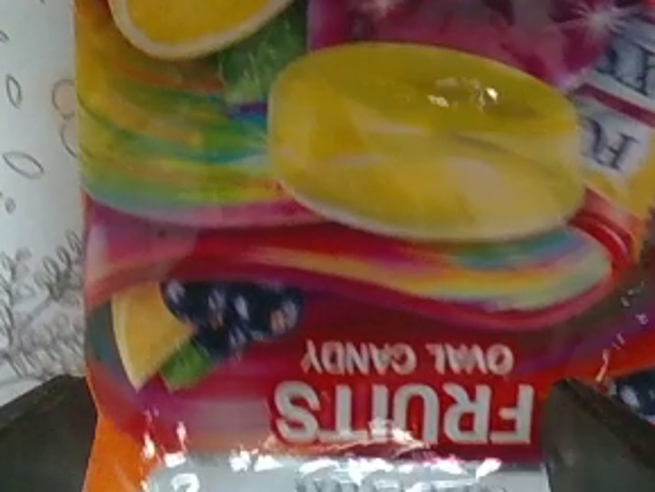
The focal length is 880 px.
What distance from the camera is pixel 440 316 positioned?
0.145 meters

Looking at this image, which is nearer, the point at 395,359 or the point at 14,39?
the point at 395,359

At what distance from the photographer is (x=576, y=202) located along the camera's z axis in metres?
0.141

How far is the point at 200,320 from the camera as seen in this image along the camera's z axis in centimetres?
15.0

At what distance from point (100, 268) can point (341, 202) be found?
0.045 meters

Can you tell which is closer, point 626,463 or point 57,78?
point 626,463

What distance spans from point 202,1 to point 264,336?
0.055 metres

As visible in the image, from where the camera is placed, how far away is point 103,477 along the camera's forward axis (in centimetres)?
16.3

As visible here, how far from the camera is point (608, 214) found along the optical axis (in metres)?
0.141

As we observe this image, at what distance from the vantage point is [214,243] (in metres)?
0.148

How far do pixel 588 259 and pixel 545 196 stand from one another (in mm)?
13

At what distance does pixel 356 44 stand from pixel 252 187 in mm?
28

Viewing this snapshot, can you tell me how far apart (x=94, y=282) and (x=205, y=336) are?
0.075 ft

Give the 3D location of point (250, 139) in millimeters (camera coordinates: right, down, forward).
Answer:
(-12, -17, 144)

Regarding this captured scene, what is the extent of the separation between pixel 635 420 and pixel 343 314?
0.049 meters

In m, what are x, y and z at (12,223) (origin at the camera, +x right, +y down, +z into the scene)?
(-0.065, -0.005, 0.183)

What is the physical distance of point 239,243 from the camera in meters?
0.147

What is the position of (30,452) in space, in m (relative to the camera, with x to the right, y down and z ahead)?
(-0.041, 0.029, 0.122)

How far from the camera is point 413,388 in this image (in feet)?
0.484

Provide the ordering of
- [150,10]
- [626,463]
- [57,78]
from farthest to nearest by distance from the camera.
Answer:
[57,78] → [150,10] → [626,463]

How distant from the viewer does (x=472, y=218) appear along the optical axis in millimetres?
142

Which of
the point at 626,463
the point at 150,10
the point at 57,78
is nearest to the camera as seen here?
the point at 626,463
